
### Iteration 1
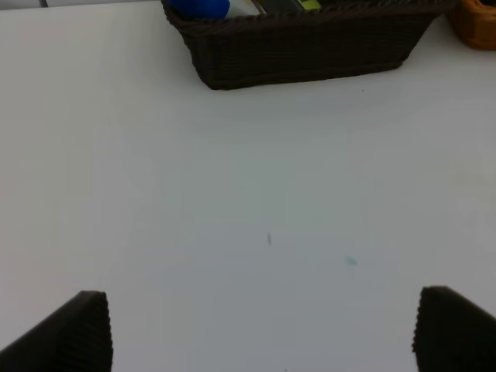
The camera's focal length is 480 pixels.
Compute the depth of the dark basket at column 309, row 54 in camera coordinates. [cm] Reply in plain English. It's 51.2cm away.
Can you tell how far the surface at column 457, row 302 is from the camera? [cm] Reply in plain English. 10.8cm from the camera.
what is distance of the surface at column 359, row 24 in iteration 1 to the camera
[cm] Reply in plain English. 48.6cm, roughly.

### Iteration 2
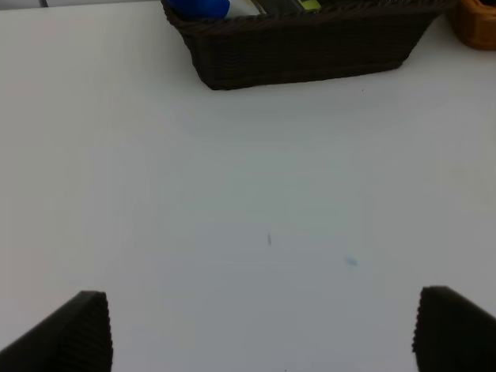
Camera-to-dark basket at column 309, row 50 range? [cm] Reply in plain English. The dark basket at column 309, row 50 sits about 50.6cm away.
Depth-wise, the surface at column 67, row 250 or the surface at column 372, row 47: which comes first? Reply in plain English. the surface at column 67, row 250
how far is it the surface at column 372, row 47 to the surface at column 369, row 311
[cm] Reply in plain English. About 28.5cm, straight-line.
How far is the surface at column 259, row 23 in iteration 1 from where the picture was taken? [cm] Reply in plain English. It's 46.0cm away.
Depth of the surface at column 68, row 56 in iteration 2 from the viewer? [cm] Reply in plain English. Roughly 56.6cm.
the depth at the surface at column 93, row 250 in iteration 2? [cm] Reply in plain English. 41.8cm, roughly.
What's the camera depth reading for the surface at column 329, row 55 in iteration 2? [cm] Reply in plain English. The surface at column 329, row 55 in iteration 2 sits about 51.9cm away.
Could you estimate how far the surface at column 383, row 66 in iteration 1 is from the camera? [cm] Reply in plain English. Maybe 55.2cm.
